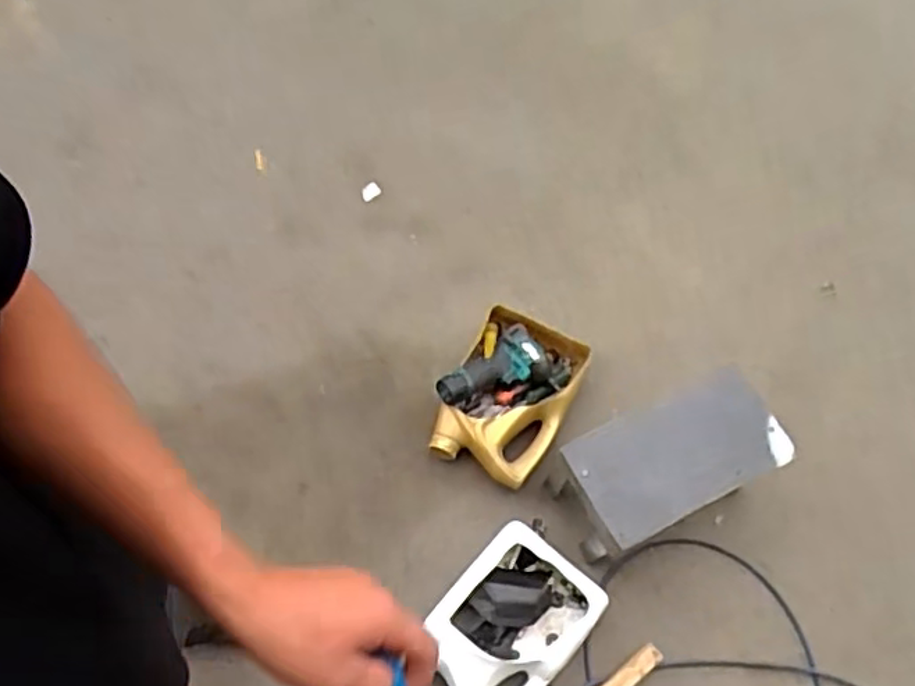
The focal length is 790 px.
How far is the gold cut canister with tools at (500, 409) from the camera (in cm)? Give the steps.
Edge pixels: (516, 313), (445, 460)
True size ≈ 29.2 cm
Size in pixels = sqrt((516 - 445)^2 + (460 - 313)^2) = 163 px
Depth = focal length * true size / size in pixels = 790 * 29.2 / 163 = 141.5 cm
